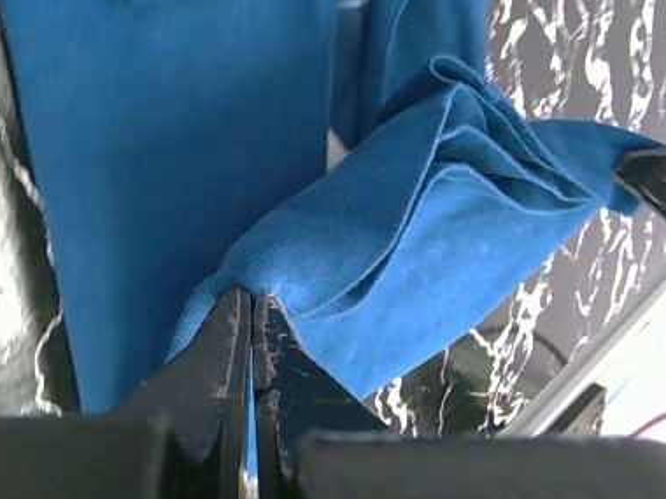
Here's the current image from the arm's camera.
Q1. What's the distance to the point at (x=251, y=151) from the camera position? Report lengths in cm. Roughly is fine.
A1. About 24 cm.

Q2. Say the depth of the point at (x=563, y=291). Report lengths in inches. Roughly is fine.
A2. About 20 in.

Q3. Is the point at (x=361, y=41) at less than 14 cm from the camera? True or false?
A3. False.

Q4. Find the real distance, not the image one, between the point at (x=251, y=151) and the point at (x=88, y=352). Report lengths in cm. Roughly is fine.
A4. About 9 cm.

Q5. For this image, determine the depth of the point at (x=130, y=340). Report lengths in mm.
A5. About 231 mm.

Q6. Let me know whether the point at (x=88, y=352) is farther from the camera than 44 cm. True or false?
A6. False.

